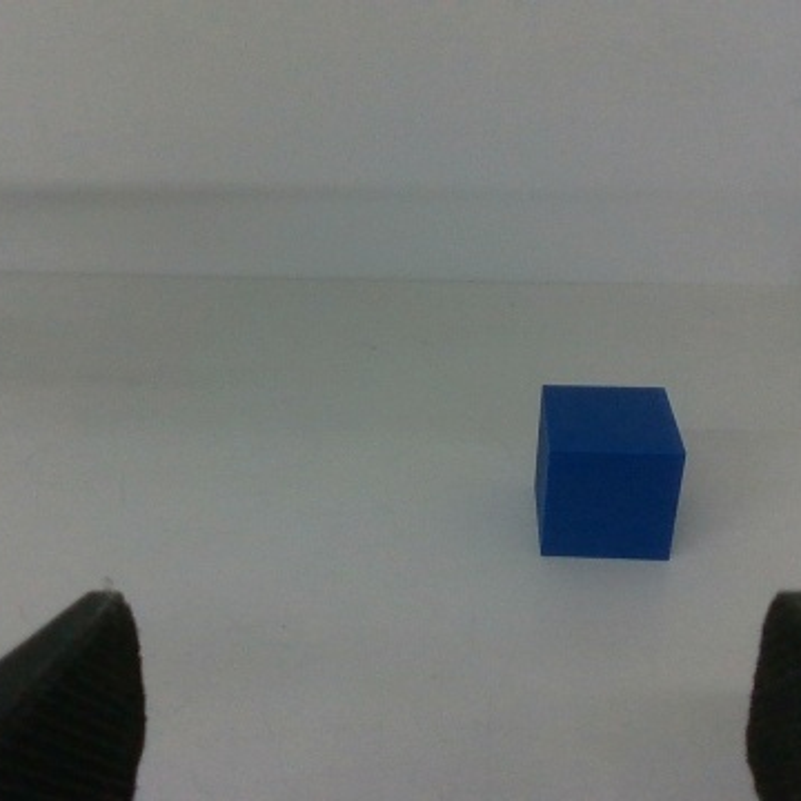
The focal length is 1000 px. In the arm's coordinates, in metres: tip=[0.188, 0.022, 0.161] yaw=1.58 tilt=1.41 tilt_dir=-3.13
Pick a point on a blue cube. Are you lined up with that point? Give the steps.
Blue cube: pixel (610, 470)
Where the gripper would land if lowered straight down: below the picture
Gap right in the picture: about 0.073 m
Gap up in the picture: about 0.220 m
Picture right, in the arm's axes = (cos(yaw), sin(yaw)) = (cos(1.58), sin(1.58)) = (-0.009, 1.000)
Picture up, in the arm's axes = (-sin(yaw), cos(yaw)) = (-1.000, -0.009)
Move = gap right * picture right + gap up * picture up = 0.073 * (-0.009, 1.000) + 0.220 * (-1.000, -0.009) = (-0.221, 0.071) m
Goal = tip + move = (0.188, 0.022) + (-0.221, 0.071) = (-0.033, 0.093) m
Distance to move = sqrt((-0.221)^2 + 0.071^2) = 0.232 m
Lined up (within 0.02 m)? 0.232 >= 0.02, so no
